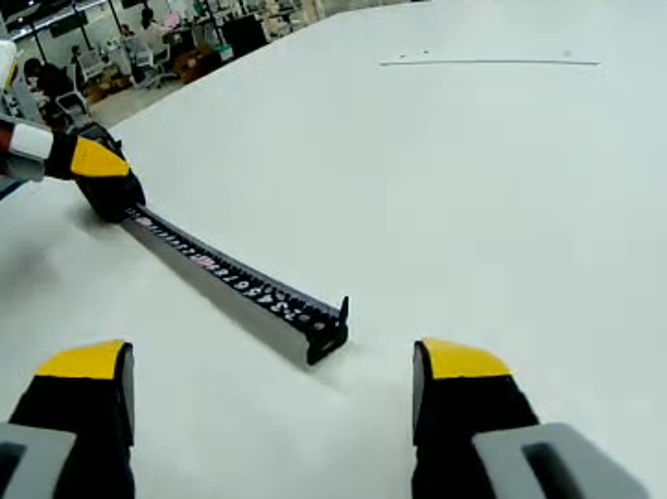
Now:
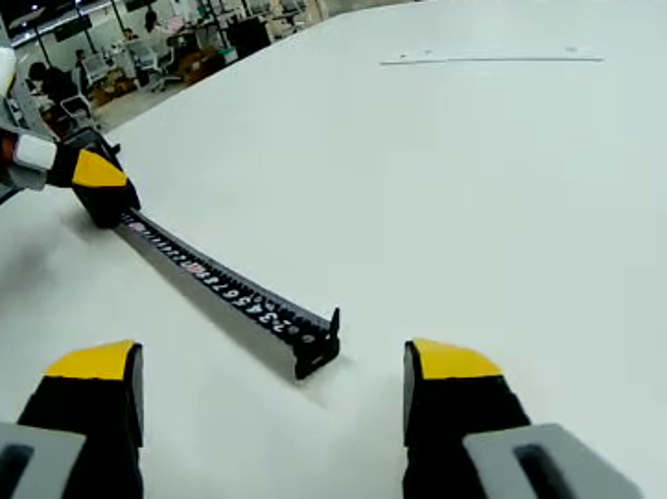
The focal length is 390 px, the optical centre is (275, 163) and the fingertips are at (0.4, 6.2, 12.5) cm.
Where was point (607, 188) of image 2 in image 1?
[601, 187]
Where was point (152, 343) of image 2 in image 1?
[150, 338]
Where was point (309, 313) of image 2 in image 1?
[318, 302]
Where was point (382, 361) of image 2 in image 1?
[389, 348]
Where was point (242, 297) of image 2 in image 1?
[252, 288]
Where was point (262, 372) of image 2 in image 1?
[272, 360]
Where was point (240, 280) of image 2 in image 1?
[250, 272]
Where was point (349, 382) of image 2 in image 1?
[358, 366]
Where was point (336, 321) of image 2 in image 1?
[345, 309]
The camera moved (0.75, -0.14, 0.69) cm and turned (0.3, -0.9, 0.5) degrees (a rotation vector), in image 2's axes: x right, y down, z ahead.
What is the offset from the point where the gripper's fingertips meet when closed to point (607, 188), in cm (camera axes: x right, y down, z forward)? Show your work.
Match in image 1: (601, 187)
Lens distortion: too large to triangulate
Depth by eye ≈ 16.3 cm
Right of the camera ≈ 19.0 cm
Down from the camera ≈ 1.5 cm
Offset = (right, down, depth) − fingertips = (19.0, 1.5, 16.3) − (0.4, 6.2, 12.5) = (18.6, -4.7, 3.8) cm
Between the fingers? no
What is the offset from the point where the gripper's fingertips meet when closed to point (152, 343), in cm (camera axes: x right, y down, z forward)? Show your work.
Match in image 1: (150, 338)
Lens distortion: too large to triangulate
Depth by eye ≈ 18.4 cm
Right of the camera ≈ -6.6 cm
Down from the camera ≈ 9.6 cm
Offset = (right, down, depth) − fingertips = (-6.6, 9.6, 18.4) − (0.4, 6.2, 12.5) = (-7.0, 3.4, 5.9) cm
Between the fingers? no
